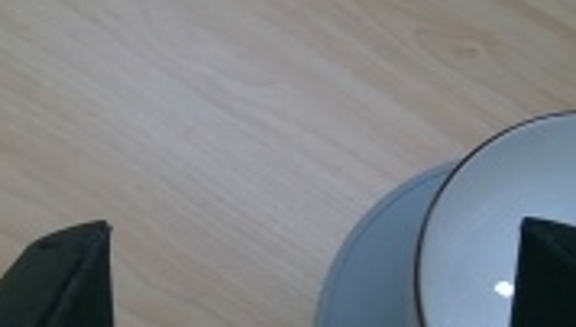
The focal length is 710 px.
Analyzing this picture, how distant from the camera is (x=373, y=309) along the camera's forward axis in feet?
0.828

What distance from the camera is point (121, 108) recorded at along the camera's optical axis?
29.5 centimetres

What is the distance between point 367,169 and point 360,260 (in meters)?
0.041

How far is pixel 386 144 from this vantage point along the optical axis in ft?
0.949

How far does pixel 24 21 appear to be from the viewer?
0.314m

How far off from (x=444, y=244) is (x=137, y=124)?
143mm

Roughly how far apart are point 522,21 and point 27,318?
0.289 m

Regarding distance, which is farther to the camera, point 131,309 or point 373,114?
point 373,114

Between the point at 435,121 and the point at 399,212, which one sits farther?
the point at 435,121

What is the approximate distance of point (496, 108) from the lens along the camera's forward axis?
0.298 metres

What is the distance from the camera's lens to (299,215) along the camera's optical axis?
0.274 metres

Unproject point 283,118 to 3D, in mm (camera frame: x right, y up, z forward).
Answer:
(-2, 18, 294)

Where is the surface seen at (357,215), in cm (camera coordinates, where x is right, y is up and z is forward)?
(2.7, -2.1, 27.5)

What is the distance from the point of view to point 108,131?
28.9cm

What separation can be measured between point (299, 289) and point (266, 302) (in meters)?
0.013

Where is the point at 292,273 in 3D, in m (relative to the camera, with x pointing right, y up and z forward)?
(0.002, -0.042, 0.263)

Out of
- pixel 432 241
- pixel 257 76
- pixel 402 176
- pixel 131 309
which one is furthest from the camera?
pixel 257 76

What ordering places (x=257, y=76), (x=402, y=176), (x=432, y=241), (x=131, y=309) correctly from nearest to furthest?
(x=432, y=241) → (x=131, y=309) → (x=402, y=176) → (x=257, y=76)

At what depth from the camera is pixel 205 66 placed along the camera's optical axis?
0.305 meters

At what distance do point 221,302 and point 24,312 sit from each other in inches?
7.38

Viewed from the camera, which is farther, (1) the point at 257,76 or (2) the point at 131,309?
(1) the point at 257,76

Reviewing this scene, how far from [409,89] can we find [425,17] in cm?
3.8

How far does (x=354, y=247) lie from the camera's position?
10.36 inches
